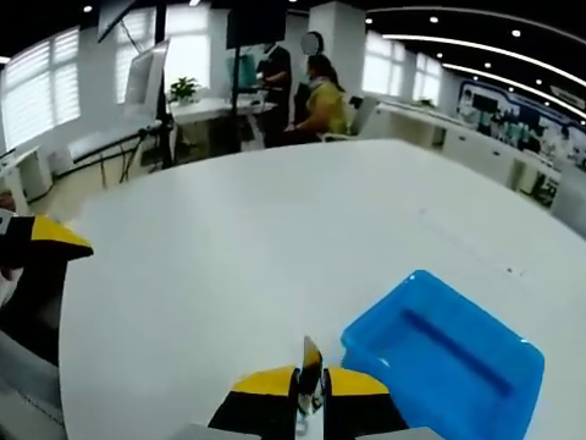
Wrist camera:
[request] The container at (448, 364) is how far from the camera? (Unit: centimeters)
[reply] 18.3 centimeters
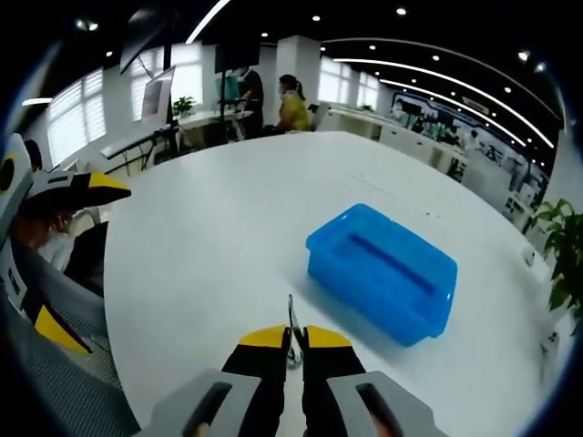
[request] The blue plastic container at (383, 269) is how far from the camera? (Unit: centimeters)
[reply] 23.5 centimeters
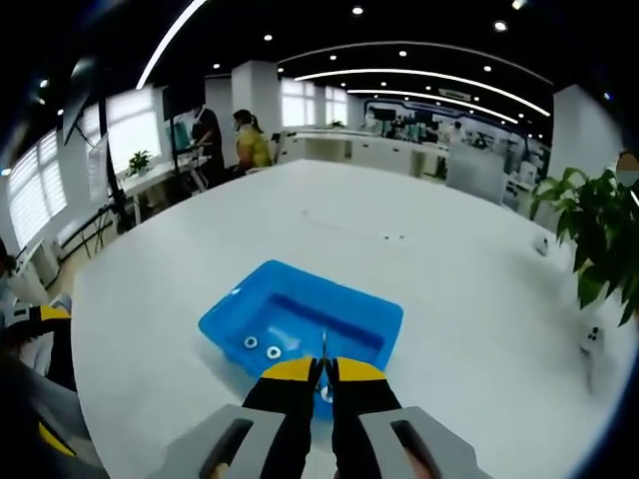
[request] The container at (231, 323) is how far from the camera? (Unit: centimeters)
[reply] 21.1 centimeters
